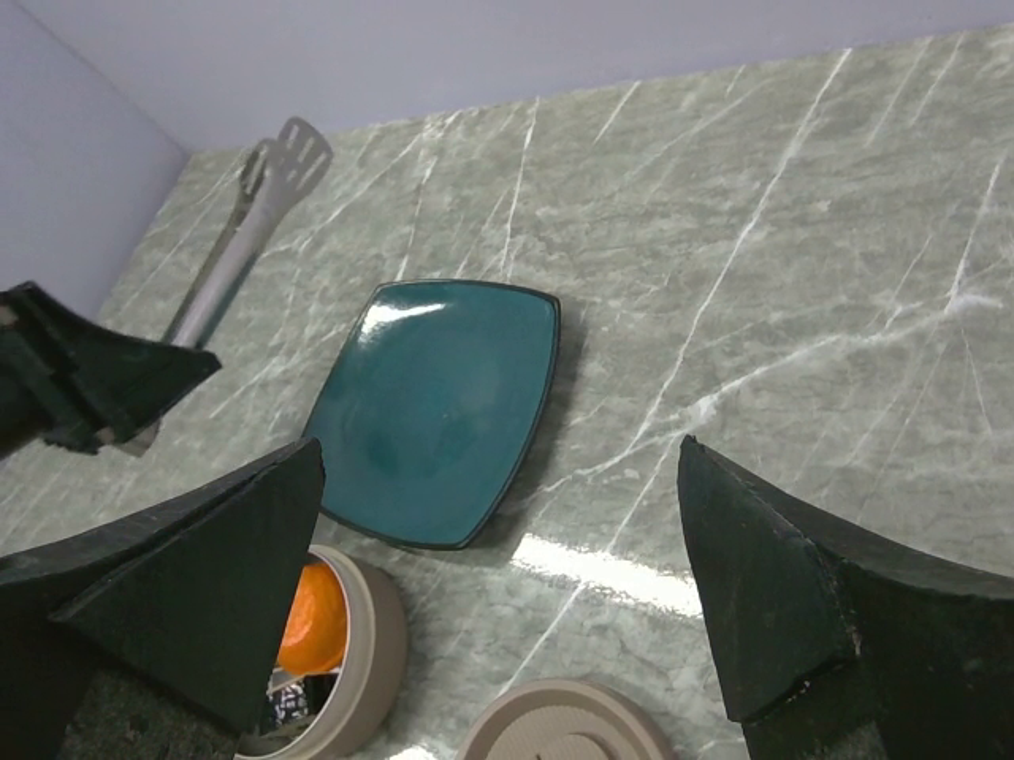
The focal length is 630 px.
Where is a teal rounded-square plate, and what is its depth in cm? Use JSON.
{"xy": [428, 410], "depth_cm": 42.3}
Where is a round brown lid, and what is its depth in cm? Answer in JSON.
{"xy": [555, 719], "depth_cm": 29.9}
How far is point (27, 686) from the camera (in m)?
0.063
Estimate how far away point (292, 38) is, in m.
0.590
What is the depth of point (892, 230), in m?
0.345
